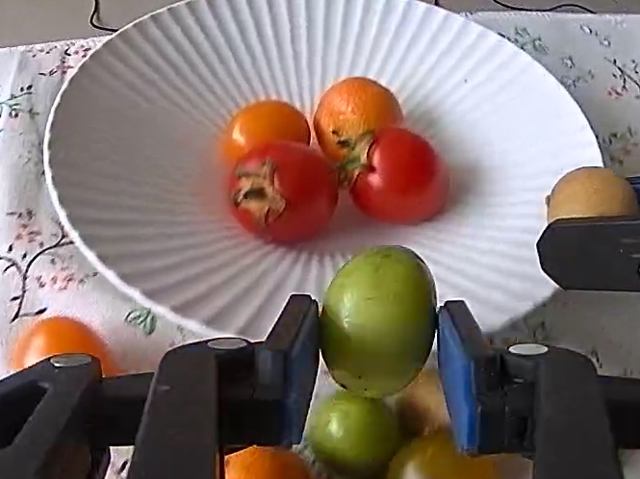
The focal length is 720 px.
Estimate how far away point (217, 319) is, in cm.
19.2
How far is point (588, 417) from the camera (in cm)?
8.1
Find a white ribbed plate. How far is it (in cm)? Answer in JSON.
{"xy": [133, 162], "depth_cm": 25.2}
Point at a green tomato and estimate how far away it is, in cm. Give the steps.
Position in the image: (378, 305)
Opposite edges: (377, 248), (377, 397)
Size in the image = 397 - 248 = 149 px
Physical size ~ 3.2 cm
Distance from the camera = focal length * physical size / size in the image = 720 * 3.2 / 149 = 15.5 cm
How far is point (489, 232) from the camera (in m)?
0.253
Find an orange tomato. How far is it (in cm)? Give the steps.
Position in the image: (261, 122)
Opposite edges: (223, 138), (304, 117)
Size in the image = sqrt((304 - 223)**2 + (138 - 117)**2) = 84 px
Physical size ~ 3.2 cm
Distance from the camera = focal length * physical size / size in the image = 720 * 3.2 / 84 = 27.4 cm
